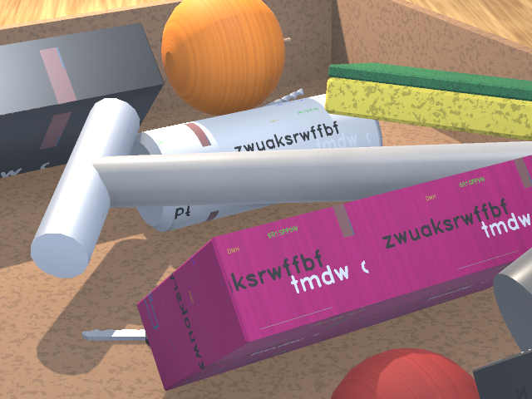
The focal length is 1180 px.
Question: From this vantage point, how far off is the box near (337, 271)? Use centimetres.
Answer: 42.1 cm

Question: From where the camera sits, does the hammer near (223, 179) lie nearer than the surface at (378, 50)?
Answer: yes

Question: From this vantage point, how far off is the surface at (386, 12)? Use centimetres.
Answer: 76.7 cm

